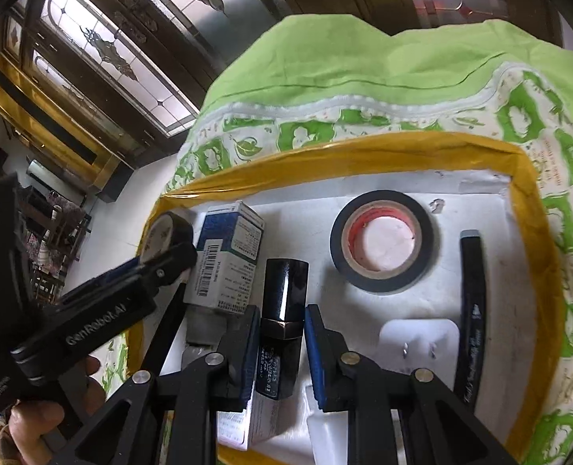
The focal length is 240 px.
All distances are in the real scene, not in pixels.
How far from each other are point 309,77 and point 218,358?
225 mm

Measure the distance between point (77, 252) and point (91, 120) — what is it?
167.8cm

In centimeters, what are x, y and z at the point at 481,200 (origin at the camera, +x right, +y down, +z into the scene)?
(12.1, -2.2, 11.3)

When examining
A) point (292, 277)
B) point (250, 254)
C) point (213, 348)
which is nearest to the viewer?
point (292, 277)

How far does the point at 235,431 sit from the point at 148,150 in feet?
7.424

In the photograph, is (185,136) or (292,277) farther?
(185,136)

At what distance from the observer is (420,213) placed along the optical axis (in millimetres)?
121

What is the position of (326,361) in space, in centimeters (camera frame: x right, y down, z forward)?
(1.4, 4.3, 7.3)

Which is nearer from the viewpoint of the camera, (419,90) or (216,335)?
(216,335)

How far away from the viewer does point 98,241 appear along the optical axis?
6.330 ft

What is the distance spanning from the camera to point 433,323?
9.1 cm

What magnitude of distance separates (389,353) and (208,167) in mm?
216

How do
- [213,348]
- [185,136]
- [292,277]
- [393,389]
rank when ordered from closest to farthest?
[393,389] → [292,277] → [213,348] → [185,136]

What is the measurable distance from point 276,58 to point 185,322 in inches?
10.39

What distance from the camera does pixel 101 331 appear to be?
3.04 inches

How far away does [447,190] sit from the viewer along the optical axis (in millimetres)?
126

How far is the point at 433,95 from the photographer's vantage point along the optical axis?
6.48 inches

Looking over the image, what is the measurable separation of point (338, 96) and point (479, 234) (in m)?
0.150

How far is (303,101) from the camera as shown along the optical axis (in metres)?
0.189

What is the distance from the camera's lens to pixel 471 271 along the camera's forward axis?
9.8 cm

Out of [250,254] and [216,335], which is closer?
[216,335]

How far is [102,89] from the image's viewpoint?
1.152m

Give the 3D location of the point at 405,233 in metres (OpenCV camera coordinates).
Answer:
(0.072, 0.000, 0.136)
